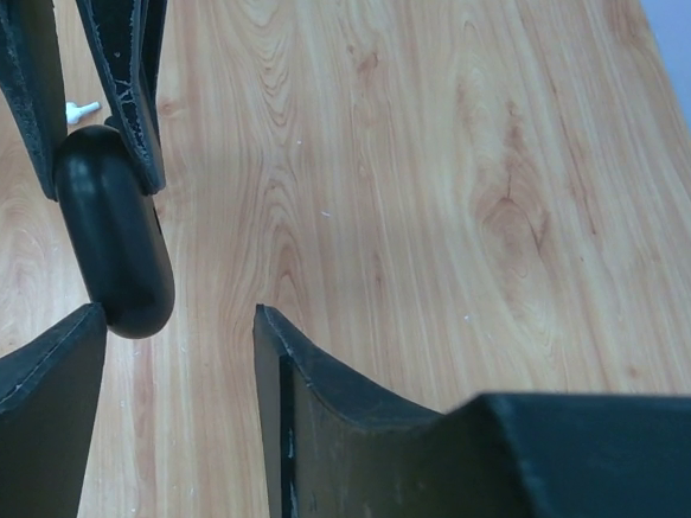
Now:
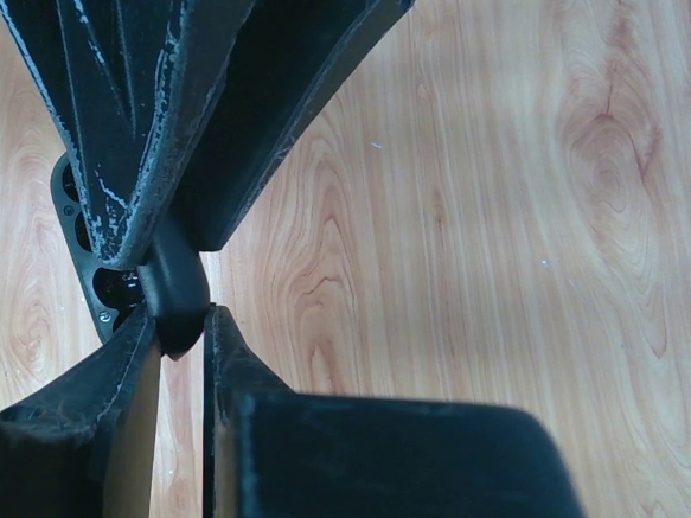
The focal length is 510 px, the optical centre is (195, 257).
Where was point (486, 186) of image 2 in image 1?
[416, 252]
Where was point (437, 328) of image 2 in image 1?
[379, 374]
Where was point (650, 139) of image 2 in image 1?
[541, 220]
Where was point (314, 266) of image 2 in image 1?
hidden
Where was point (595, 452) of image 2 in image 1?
hidden
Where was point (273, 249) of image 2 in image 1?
[235, 299]
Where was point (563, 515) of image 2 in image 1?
on the gripper
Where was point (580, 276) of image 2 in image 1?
[496, 330]
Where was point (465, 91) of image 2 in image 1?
[397, 174]
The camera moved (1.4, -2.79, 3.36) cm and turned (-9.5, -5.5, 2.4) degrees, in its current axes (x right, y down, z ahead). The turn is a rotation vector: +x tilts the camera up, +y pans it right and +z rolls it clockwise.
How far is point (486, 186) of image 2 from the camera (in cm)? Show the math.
In image 1: (416, 252)
Lens distortion: small
Corrected for the turn = (416, 252) rotated by (9.5, 5.5, -2.4) degrees = (479, 153)
Shift in y = 153 - 186 = -33 px
Pixels from centre = 153 - 257 = -104 px
Depth = (focal length * move down - pixels from centre * move ahead) / shift = (510 * (-2.79) - (-104) * 3.36) / (-33) = (-1422.9 - (-349.44)) / (-33) = -1073.46 / (-33) = 32.5 cm
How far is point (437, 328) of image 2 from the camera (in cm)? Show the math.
In image 1: (379, 374)
Lens distortion: small
Corrected for the turn = (379, 374) rotated by (9.5, 5.5, -2.4) degrees = (435, 281)
Shift in y = 281 - 328 = -47 px
Pixels from centre = 281 - 257 = 24 px
Depth = (focal length * move down - pixels from centre * move ahead) / shift = (510 * (-2.79) - 24 * 3.36) / (-47) = (-1422.9 - 80.64) / (-47) = -1503.54 / (-47) = 32.0 cm
